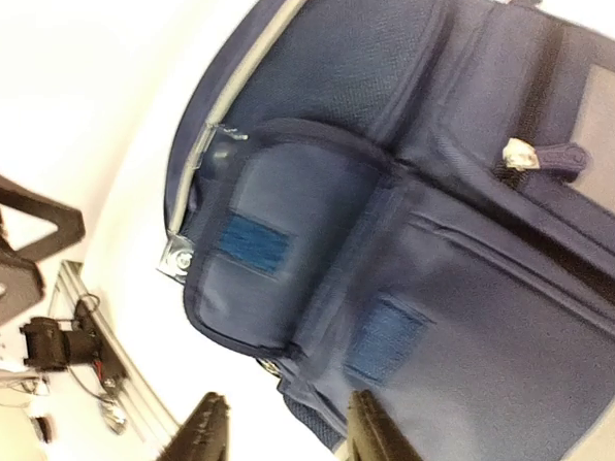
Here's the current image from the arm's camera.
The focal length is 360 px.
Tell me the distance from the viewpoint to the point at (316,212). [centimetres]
Roughly 16.6 centimetres
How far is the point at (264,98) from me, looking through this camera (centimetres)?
Roughly 19.7 centimetres
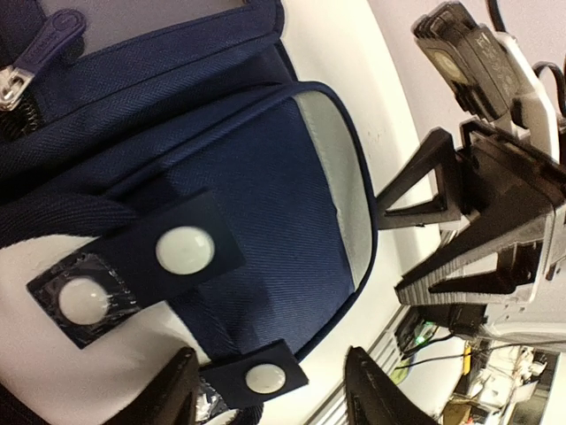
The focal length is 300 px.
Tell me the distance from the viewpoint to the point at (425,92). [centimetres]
Roughly 48.3 centimetres
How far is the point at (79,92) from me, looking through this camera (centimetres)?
Roughly 7.1 centimetres
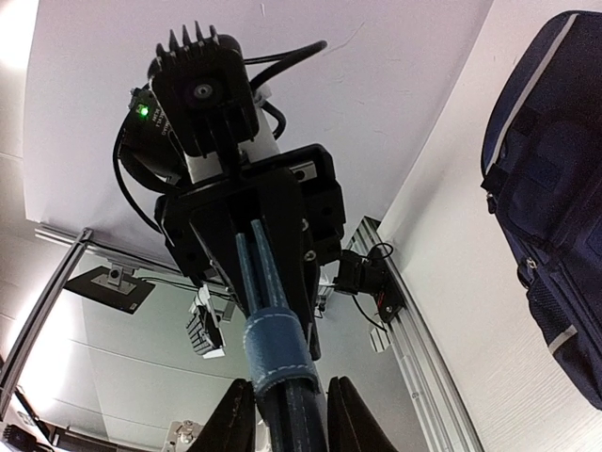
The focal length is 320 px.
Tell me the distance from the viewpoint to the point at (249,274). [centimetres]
Roughly 11.5 centimetres
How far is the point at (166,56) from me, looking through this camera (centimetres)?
Roughly 9.7 centimetres
